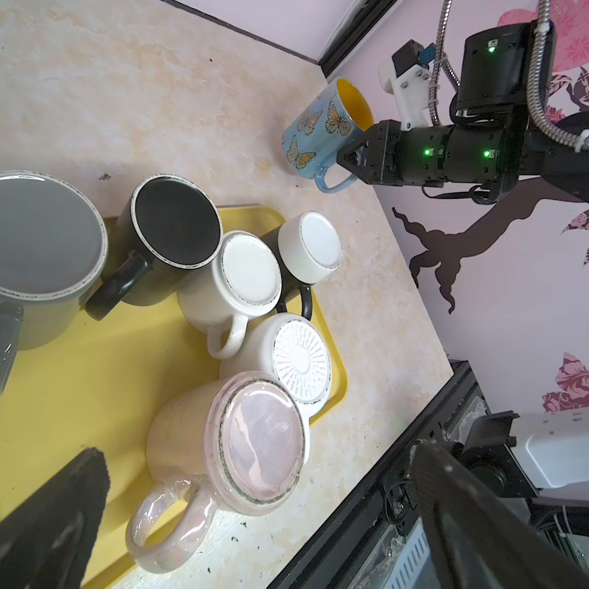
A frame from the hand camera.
If y counts upward from the bottom of the image, does max(y of the blue glazed mug at <336, 117>, y of the black mug at <166, 236>) equal the y of the blue glazed mug at <336, 117>?
Answer:
Yes.
In a depth map from this camera where larger values mean farther, would the black mug at <166, 236> have a larger value than the blue glazed mug at <336, 117>?
Answer:
No.
In a camera coordinate system whose z axis points into the scene, would the grey mug at <25, 242> sit at a lower z than the blue glazed mug at <336, 117>?
Answer:
Yes.
After mirroring the image top-to-bottom, which would appear higher, the black mug at <166, 236> or the blue glazed mug at <336, 117>?
Answer:
The black mug.
If the image is turned a quarter turn clockwise, does the grey mug at <25, 242> end up lower or higher than the black mug at <166, 236>?
Answer:
Higher.
Which horizontal direction in the camera image points from the grey mug at <25, 242> toward the black mug at <166, 236>: left or right?
Answer:
Right.
